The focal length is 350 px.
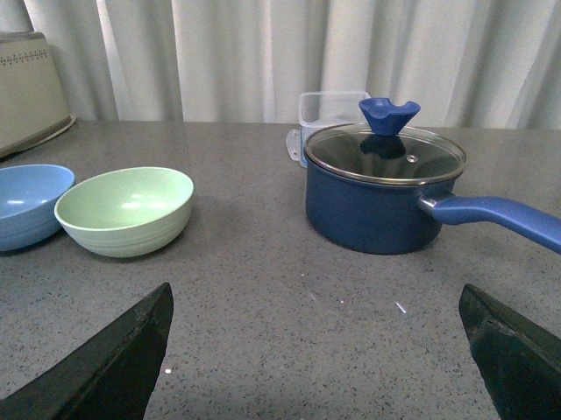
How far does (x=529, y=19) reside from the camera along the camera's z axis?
64.4 centimetres

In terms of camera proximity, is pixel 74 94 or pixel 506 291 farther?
pixel 74 94

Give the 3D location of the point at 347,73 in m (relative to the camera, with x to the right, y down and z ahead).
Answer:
(0.133, -0.282, 0.697)

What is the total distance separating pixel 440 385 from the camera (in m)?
0.240

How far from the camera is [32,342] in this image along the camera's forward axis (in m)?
0.271

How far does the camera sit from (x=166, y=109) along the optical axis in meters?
0.799

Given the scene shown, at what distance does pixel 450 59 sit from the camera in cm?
67.3

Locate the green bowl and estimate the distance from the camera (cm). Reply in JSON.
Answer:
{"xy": [127, 211], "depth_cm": 41.9}

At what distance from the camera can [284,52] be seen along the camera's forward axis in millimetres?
693

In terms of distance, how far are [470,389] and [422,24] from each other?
2.103 ft

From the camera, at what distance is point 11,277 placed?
33.7 cm

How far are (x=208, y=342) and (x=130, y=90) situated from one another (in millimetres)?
667

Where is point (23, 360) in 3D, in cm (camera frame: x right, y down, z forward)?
(-19.2, 11.0, 25.8)

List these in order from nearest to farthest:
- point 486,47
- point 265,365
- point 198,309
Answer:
point 265,365 < point 198,309 < point 486,47

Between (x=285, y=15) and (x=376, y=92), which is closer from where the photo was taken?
(x=285, y=15)

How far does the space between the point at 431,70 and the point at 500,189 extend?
31.5 centimetres

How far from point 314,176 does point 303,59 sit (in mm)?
427

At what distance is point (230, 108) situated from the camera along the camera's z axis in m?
0.783
